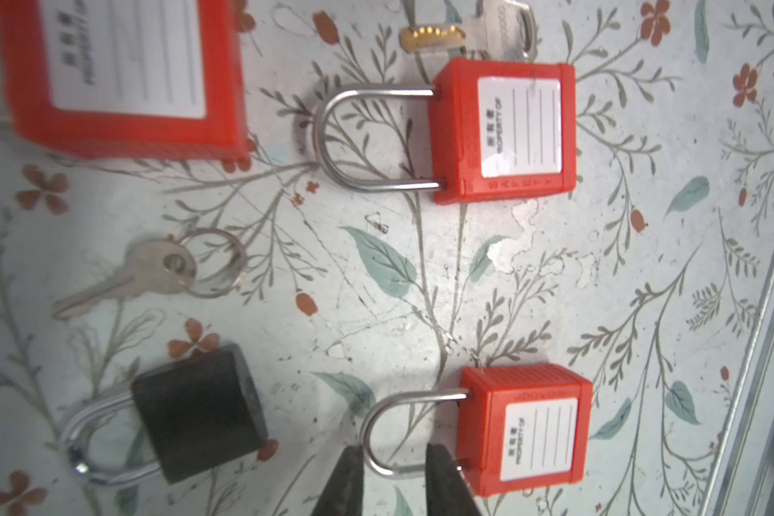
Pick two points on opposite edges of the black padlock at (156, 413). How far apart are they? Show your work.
True span ≈ 3.2 cm
Edges: (141, 374), (183, 479)
Apparent span = sqrt((183 - 141)^2 + (479 - 374)^2) = 113 px
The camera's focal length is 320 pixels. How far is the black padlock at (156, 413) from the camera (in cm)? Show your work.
Depth = focal length * true span / apparent span = 320 * 3.2 / 113 = 9.1 cm
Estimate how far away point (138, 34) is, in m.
0.072
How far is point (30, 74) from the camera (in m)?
0.068
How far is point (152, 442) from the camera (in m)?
0.090
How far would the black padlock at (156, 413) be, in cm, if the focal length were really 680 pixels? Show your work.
Depth = focal length * true span / apparent span = 680 * 3.2 / 113 = 19.3 cm
